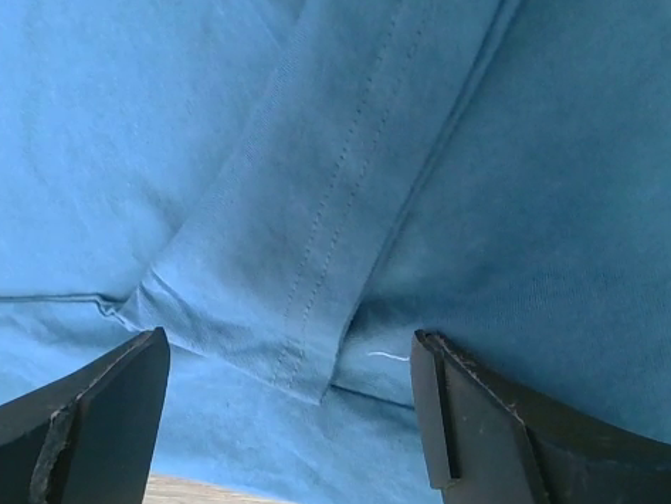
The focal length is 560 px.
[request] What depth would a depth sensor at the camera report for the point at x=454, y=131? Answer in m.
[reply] around 0.136 m
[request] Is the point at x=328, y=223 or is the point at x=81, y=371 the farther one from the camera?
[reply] the point at x=328, y=223
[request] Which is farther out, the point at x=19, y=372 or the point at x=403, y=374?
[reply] the point at x=19, y=372
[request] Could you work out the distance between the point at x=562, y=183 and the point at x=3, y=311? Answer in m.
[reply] around 0.275 m
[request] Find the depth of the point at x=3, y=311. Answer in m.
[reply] around 0.279 m
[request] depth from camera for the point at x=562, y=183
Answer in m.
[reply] around 0.130 m
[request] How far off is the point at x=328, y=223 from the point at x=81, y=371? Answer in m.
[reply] around 0.077 m
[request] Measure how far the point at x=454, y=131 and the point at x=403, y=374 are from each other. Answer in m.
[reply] around 0.077 m
